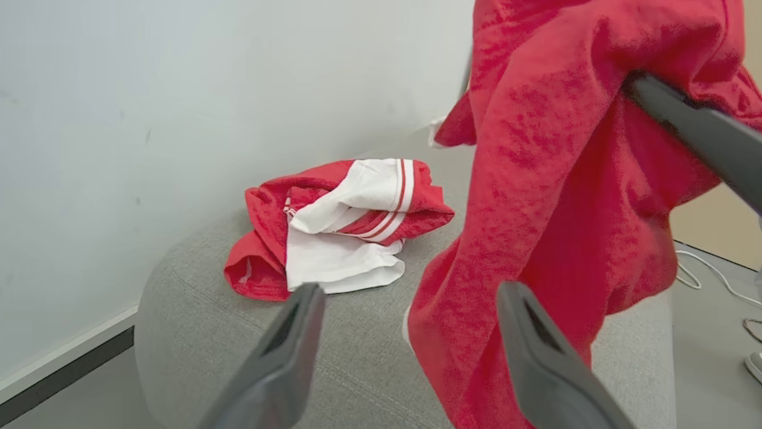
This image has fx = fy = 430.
**Question:** Estimate the garment at x=339, y=212's real width, not how big it looks in the image.
**Answer:** Approximately 21.3 centimetres.

**Question:** Estimate the white fabric at x=342, y=261's real width, not how big it looks in the image.
**Answer:** Approximately 10.8 centimetres.

**Question:** How far apart, point to point, are the garment at x=339, y=212 and the white fabric at x=342, y=261?
**Answer:** Around 4.9 centimetres, point to point.

